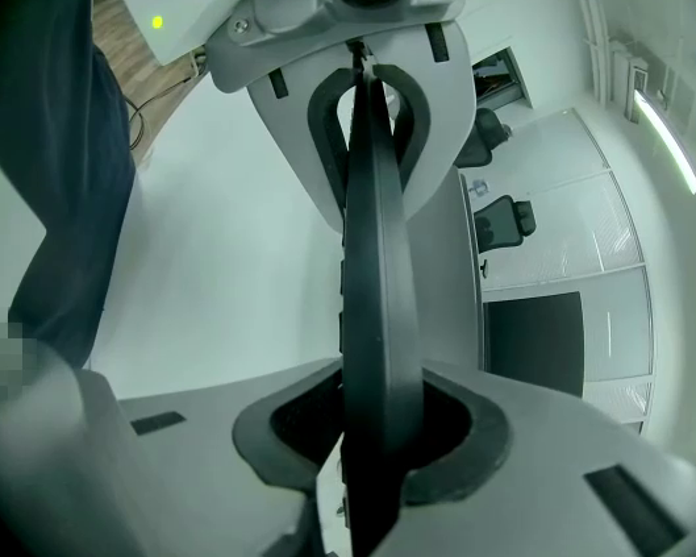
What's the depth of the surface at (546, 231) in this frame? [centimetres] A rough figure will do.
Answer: 176 centimetres.
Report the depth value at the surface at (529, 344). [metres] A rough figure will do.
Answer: 0.35 metres.
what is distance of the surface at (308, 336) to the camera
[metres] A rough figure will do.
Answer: 0.40 metres.
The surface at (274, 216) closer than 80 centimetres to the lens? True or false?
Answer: True.
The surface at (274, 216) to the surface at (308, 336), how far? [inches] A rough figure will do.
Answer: 10 inches.
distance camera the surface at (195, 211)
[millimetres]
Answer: 288 millimetres.
